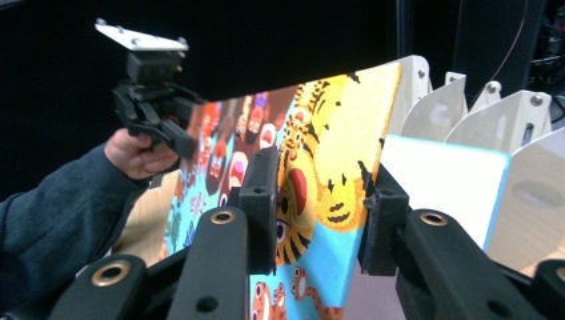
<question>How far apart are point [25, 176] and the book at [320, 146] in real space, point to point?
(1) 0.22 m
(2) 0.39 m
(3) 1.27 m
(4) 0.70 m</question>
<answer>(3)</answer>
<question>Is point [228, 46] more remote from the camera than point [160, 132]?
(1) No
(2) Yes</question>
<answer>(2)</answer>
<question>What's the depth of the book at [320, 146] in this frame?
(1) 0.10 m
(2) 0.19 m
(3) 0.03 m
(4) 0.05 m</question>
<answer>(1)</answer>
<question>Say the depth of point [25, 176].
(1) 0.99 m
(2) 0.28 m
(3) 0.53 m
(4) 0.15 m</question>
<answer>(1)</answer>
<question>Is it the case that point [140, 210] is closer to the camera than point [108, 126]?
(1) No
(2) Yes</question>
<answer>(2)</answer>
<question>Straight-line distance, point [365, 159] to point [140, 210]?
(1) 0.52 m
(2) 2.41 m
(3) 0.24 m
(4) 1.12 m</question>
<answer>(1)</answer>
<question>From the camera, how far is point [365, 159]?
(1) 0.05 m
(2) 0.03 m
(3) 0.08 m</question>
<answer>(3)</answer>
<question>Give me the range from the camera to point [355, 155].
(1) 0.26 m
(2) 0.08 m
(3) 0.15 m
(4) 0.46 m</question>
<answer>(2)</answer>
